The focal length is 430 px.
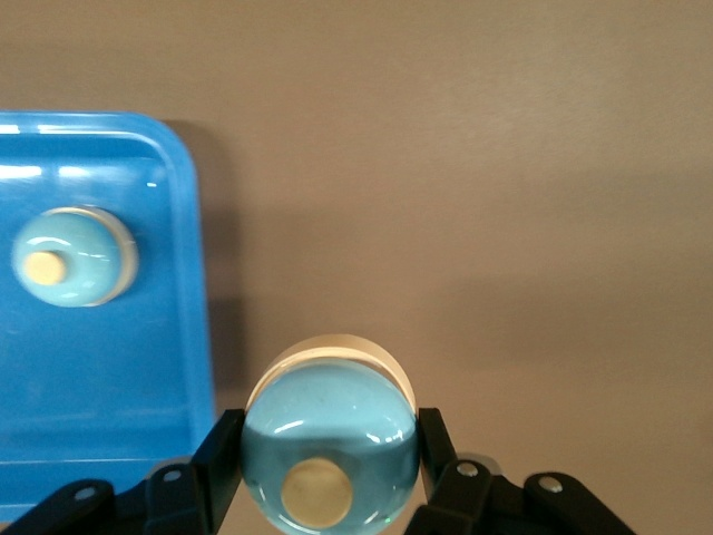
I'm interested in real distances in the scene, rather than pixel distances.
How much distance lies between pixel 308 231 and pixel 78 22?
0.599 feet

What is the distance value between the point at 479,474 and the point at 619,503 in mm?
319

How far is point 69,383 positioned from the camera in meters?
0.302

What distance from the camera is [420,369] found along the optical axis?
309 mm

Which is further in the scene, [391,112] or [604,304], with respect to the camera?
[604,304]

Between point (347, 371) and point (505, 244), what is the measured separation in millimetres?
195

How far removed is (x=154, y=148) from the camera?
24.0 cm

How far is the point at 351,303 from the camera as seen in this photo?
29.7 cm

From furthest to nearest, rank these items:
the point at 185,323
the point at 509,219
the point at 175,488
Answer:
the point at 509,219, the point at 185,323, the point at 175,488

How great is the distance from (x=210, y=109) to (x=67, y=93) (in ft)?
0.284

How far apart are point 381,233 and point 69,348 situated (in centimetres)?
23.0

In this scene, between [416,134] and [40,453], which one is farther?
[40,453]

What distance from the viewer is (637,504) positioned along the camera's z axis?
1.116ft

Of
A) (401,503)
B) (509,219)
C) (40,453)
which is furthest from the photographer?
(40,453)

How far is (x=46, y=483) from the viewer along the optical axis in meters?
0.305

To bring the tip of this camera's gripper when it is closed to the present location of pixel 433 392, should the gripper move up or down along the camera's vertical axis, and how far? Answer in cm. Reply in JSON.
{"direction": "down", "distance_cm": 3.0}

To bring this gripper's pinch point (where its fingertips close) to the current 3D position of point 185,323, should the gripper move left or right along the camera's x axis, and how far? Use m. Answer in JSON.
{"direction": "left", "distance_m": 0.095}

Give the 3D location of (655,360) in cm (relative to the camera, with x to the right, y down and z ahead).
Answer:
(21.8, 6.7, 31.4)

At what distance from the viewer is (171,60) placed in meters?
0.260

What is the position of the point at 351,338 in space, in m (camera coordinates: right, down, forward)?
(-0.003, 0.025, 0.158)

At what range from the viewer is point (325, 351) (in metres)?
0.145

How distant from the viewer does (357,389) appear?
128 millimetres

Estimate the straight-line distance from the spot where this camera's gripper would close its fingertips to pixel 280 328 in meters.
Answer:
0.143

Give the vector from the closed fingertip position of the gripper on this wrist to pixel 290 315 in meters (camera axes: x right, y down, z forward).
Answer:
(-0.037, -0.028, 0.133)

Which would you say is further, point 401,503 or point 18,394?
point 18,394

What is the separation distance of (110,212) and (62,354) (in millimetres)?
109

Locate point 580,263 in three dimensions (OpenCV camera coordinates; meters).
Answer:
(0.153, -0.004, 0.296)
